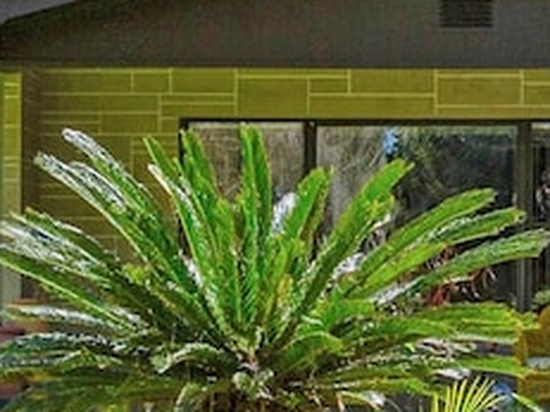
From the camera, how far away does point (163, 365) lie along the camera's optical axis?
5.37 m

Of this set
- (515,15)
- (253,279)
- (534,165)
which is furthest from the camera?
(534,165)

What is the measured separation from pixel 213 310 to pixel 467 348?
45.8 inches

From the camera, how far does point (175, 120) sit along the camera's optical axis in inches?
450

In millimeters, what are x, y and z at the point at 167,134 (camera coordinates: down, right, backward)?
(-506, -758, -11441)

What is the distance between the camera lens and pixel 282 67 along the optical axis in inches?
378

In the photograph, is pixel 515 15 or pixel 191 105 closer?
pixel 515 15

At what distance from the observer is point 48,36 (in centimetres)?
980

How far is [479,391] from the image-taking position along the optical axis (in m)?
5.06

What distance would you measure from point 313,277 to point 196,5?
173 inches

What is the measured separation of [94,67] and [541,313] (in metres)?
3.52

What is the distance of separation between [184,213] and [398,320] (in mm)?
855

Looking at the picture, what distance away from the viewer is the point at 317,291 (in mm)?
5573

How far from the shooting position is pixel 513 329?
5868 millimetres

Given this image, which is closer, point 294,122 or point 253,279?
point 253,279

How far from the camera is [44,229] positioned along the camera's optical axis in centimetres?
587

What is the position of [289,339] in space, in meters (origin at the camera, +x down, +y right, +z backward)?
(0.47, 0.05, -5.53)

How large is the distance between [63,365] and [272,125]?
19.3 feet

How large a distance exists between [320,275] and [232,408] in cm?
59

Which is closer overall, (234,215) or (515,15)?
(234,215)

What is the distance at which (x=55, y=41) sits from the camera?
9.79 meters

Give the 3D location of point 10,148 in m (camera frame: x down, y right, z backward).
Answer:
(-0.37, -1.74, -10.73)

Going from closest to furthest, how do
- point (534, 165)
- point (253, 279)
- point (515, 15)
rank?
point (253, 279) → point (515, 15) → point (534, 165)
